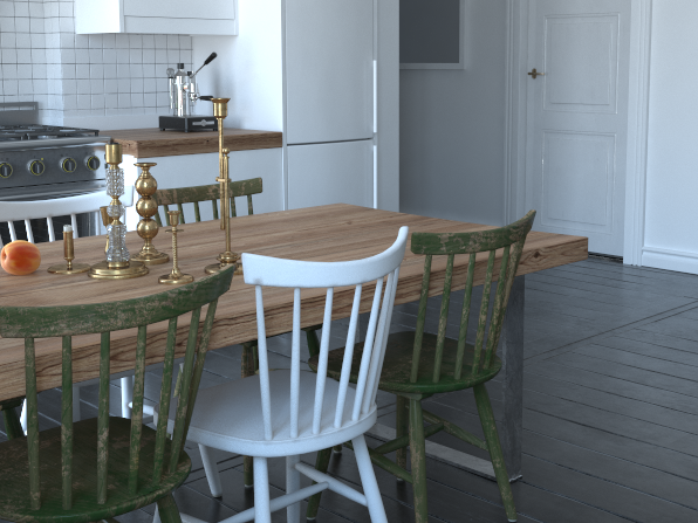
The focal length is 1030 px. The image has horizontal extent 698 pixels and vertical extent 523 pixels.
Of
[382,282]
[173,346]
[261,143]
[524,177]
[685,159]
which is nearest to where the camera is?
[173,346]

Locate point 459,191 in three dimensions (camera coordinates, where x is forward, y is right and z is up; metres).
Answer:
(7.03, 0.76, 0.48)

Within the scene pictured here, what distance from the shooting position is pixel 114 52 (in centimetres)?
493

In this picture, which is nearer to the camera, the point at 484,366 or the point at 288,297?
the point at 288,297

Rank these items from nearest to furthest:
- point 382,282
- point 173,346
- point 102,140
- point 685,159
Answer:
point 173,346, point 382,282, point 102,140, point 685,159

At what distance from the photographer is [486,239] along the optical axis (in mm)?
2406

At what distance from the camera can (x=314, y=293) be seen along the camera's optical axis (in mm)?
2197

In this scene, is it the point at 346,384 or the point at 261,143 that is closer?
the point at 346,384

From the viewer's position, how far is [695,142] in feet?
18.7

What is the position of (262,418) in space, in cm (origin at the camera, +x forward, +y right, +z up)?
(212, -17, -32)

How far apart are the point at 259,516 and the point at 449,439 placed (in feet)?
4.22

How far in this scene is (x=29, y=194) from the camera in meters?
4.13

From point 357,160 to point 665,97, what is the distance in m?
1.94

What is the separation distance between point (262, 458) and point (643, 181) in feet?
14.2

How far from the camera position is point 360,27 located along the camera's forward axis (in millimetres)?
5037

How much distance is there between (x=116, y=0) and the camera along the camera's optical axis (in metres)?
4.50

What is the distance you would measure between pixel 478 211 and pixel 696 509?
168 inches

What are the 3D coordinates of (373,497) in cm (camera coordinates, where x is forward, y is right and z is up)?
(237, 6, -53)

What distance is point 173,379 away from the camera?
4.01m

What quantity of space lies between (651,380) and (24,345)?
8.92 ft

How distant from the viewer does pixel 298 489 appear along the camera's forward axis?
2.66 metres

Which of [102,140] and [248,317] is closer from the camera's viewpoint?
[248,317]

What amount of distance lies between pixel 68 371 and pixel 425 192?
5675 millimetres
